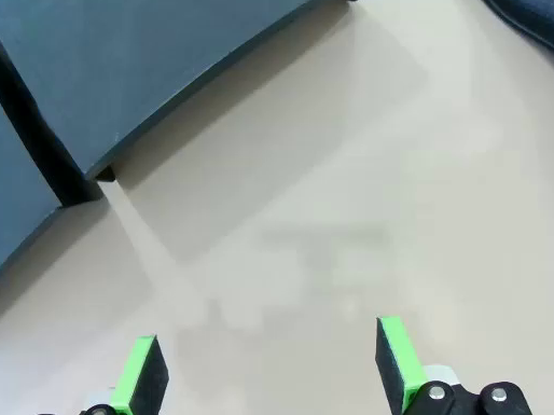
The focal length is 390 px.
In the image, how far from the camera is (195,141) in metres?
0.266

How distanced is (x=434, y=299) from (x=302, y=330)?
0.287 feet

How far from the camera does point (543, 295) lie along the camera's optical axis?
0.221 metres

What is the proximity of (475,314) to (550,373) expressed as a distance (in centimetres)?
8.1

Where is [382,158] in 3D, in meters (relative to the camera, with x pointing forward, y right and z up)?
(0.249, 0.069, 0.032)

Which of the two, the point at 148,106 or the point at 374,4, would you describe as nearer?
the point at 148,106

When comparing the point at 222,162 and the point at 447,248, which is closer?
the point at 447,248

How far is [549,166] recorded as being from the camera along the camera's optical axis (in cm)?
23.3

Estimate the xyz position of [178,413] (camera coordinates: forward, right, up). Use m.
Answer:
(0.241, -0.068, -0.143)

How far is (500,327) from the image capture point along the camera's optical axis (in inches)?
8.76

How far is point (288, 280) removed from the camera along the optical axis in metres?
0.245

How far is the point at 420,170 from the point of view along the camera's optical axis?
0.802 feet

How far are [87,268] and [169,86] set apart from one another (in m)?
0.151

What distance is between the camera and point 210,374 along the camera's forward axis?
24.2cm

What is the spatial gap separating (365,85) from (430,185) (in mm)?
81

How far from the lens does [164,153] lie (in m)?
0.268

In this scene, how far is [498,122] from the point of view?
242mm

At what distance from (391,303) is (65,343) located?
0.241m

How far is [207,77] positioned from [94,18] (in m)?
0.085

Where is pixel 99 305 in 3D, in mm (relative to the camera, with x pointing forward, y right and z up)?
(259, -129, -71)

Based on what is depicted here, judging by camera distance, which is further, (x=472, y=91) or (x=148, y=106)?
(x=472, y=91)
